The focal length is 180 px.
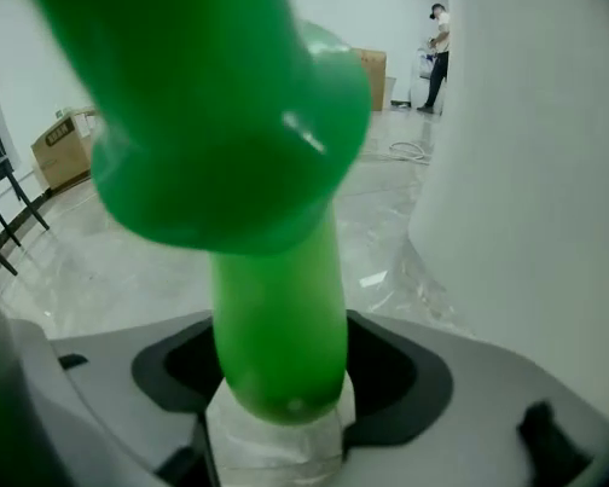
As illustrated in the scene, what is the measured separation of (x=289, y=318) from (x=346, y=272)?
205mm

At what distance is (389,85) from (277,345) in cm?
271.7

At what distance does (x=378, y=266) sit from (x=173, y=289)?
0.33 metres

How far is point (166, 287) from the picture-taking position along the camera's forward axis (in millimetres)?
255

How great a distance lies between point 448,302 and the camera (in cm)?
22.7

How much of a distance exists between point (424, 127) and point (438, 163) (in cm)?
140.6

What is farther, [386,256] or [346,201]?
[346,201]

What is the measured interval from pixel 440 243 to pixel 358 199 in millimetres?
214

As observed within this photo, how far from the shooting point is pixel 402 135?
2.874ft

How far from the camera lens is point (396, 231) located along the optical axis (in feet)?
1.10

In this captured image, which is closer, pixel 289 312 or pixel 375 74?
pixel 289 312

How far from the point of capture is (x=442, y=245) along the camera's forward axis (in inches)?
9.31

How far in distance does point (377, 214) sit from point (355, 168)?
0.24m

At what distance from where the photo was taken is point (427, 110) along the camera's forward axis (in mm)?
2001

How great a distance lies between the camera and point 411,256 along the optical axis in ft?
0.96

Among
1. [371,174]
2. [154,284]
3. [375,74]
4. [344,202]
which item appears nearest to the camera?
[154,284]

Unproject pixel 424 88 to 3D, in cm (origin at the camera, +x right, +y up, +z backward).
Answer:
(188.3, 224.4, -195.0)

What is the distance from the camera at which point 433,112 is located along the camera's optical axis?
198.6cm

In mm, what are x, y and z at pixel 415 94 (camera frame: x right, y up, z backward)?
(1816, 2272, -2140)

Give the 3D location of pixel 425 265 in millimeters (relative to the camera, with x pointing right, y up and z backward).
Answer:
(198, -39, -276)

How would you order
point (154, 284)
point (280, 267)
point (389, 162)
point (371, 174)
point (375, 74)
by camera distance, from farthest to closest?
1. point (375, 74)
2. point (389, 162)
3. point (371, 174)
4. point (154, 284)
5. point (280, 267)

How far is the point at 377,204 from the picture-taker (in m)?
0.40

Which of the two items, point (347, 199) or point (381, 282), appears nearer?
point (381, 282)
